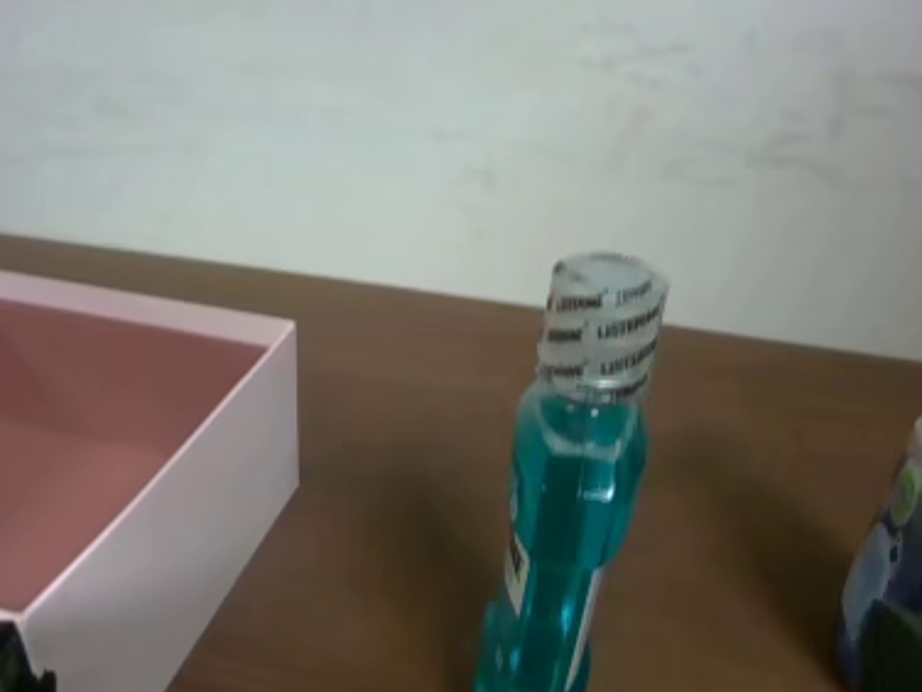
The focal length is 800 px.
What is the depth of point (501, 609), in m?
0.256
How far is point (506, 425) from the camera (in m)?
0.476
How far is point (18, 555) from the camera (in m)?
0.353
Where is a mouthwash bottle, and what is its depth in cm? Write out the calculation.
Position in the image: (579, 450)
Edge pixels: (512, 506), (628, 524)
Apparent size = sqrt((628 - 512)^2 + (524 - 506)^2) = 117 px
Physical size: about 3.2 cm
Distance from the camera = focal length * physical size / apparent size = 800 * 3.2 / 117 = 21.9 cm
